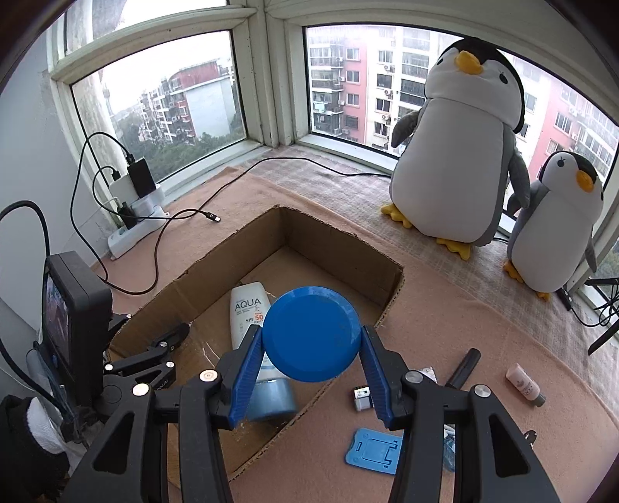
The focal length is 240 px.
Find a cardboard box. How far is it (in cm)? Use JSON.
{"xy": [284, 250], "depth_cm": 30.3}
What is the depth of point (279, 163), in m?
0.479
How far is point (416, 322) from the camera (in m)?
0.237
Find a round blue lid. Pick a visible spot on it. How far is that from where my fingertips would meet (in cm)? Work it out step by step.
Where the fingertips would meet: pixel (312, 334), depth ~ 12.9 cm
Round blue lid: pixel (310, 329), depth ~ 10.5 cm
Forward = object depth - fingertip depth = 10.5 - 12.9 = -2.4 cm
Right of the fingertips ~ -0.1 cm
Down from the fingertips ~ -0.9 cm
Distance = sqrt(forward**2 + right**2 + down**2) = sqrt((-2.4)**2 + (-0.1)**2 + (-0.9)**2) = 2.6 cm
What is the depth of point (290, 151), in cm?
51.7
